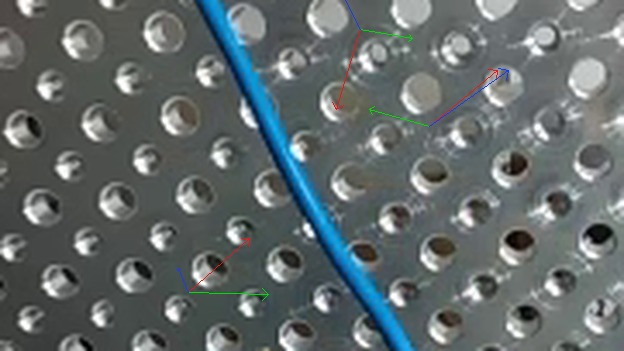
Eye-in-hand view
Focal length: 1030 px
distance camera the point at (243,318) 27.5 centimeters
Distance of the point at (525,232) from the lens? 26.0 centimeters
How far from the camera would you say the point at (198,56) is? 26.1 centimeters
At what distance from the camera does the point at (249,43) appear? 25.8 centimeters
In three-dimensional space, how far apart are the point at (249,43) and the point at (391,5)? 3.5 centimeters
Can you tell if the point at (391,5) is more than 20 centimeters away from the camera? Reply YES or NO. YES
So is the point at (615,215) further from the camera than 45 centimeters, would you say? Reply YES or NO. NO
